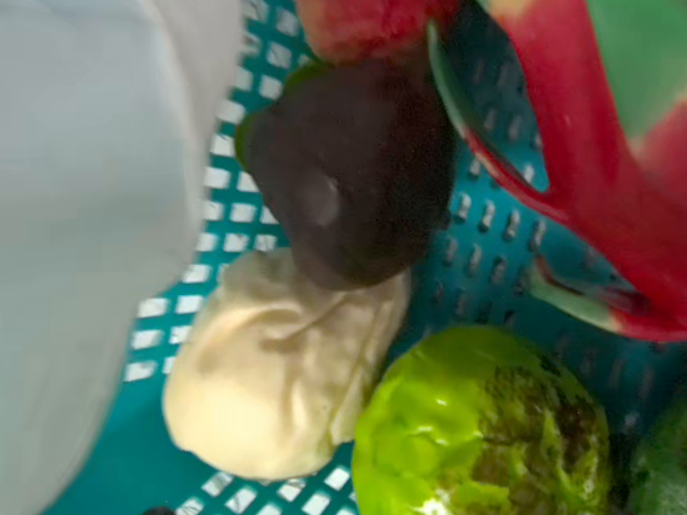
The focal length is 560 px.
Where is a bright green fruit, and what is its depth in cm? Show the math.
Location: (479, 492)
Endpoints: (352, 473), (609, 502)
Apparent size = sqrt((609 - 352)**2 + (502 - 473)**2) = 259 px
Real size ~ 6.8 cm
Distance from the camera = focal length * real size / apparent size = 560 * 6.8 / 259 = 14.7 cm
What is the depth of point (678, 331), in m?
0.121
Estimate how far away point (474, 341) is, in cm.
15.7
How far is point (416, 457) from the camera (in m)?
0.140
